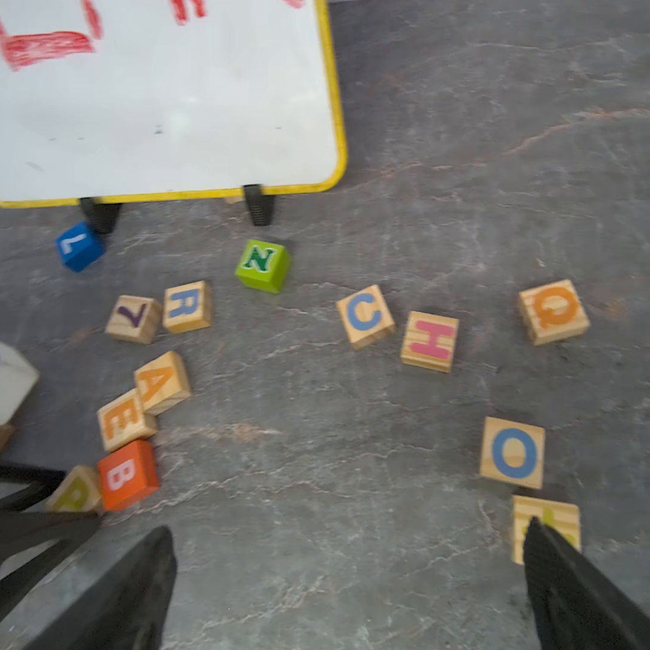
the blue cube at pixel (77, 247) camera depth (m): 0.335
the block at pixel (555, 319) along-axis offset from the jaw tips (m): 0.152
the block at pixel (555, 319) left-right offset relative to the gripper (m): right: 0.120
